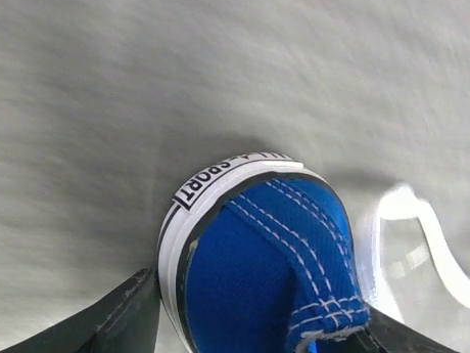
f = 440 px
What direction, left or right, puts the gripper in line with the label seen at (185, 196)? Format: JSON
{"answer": "left"}
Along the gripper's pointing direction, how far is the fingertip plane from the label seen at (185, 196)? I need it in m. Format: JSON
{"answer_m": 0.012}
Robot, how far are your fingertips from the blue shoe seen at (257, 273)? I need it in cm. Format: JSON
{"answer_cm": 3.6}
